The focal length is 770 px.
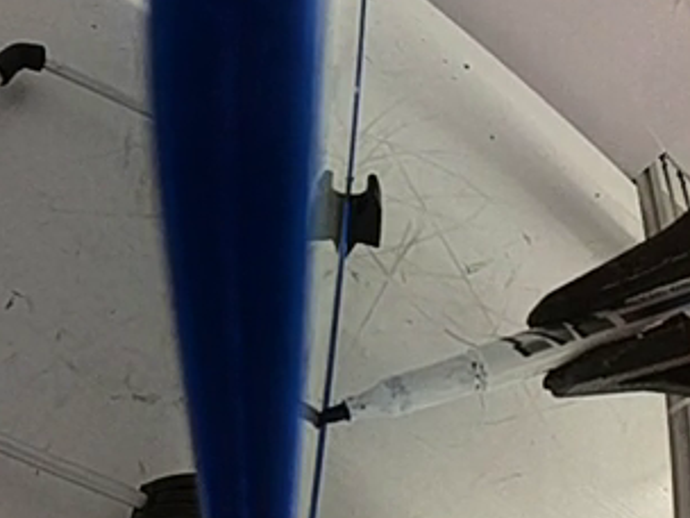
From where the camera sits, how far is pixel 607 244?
530mm

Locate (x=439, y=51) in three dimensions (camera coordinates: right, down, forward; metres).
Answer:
(0.071, -0.152, 0.554)

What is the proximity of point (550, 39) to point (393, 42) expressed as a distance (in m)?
0.20

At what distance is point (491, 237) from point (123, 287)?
0.775ft

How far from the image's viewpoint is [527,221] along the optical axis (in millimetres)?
470

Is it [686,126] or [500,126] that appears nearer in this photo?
[500,126]

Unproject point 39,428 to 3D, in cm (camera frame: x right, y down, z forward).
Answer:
(-8.6, 4.9, 20.5)

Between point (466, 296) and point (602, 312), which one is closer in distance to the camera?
point (602, 312)

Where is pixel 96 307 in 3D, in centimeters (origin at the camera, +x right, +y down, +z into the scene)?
(-8.0, 1.6, 24.2)

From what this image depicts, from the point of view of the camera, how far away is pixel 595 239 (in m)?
0.52

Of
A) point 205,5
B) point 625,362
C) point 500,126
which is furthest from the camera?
point 500,126

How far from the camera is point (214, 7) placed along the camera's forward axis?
43mm

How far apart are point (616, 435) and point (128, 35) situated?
1.045ft

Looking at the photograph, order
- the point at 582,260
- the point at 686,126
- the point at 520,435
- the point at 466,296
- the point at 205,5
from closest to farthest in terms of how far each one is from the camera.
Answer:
the point at 205,5
the point at 520,435
the point at 466,296
the point at 582,260
the point at 686,126

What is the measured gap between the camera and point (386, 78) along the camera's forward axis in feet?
1.54

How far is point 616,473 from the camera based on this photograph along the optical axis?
1.206 ft

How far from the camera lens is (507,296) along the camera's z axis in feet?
1.31

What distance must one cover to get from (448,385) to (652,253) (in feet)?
0.17

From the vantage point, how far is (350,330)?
310 millimetres

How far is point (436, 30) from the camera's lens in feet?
1.88

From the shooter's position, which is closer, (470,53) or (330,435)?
(330,435)

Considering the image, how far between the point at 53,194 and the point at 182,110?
0.761 ft
